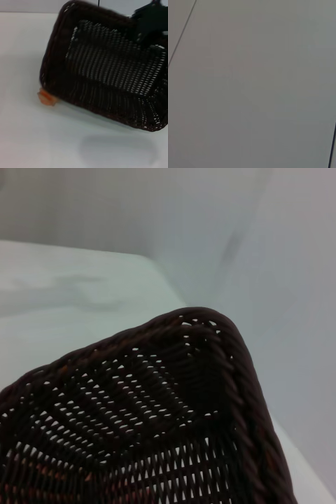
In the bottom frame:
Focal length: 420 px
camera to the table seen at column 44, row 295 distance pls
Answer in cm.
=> Estimated at 58.1 cm.
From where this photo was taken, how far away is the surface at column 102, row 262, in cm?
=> That's 71.6 cm.
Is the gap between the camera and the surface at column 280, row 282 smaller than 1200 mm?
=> yes
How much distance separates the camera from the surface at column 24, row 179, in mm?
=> Roughly 678 mm from the viewpoint.
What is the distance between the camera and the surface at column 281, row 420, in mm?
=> The camera is 590 mm from the surface at column 281, row 420.
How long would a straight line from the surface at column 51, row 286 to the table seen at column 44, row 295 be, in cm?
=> Approximately 2.6 cm.
